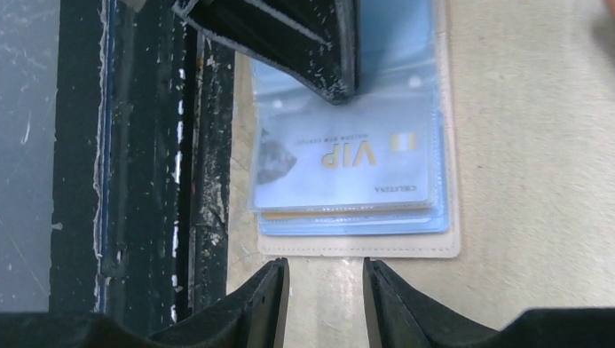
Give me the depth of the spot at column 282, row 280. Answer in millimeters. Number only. 134
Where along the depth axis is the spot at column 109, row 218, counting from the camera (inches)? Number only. 10.3
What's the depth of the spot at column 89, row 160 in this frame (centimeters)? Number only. 26.7
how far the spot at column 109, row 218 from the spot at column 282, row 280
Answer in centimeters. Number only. 17.5
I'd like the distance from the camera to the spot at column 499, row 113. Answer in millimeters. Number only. 164
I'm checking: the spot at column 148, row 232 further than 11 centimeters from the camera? Yes
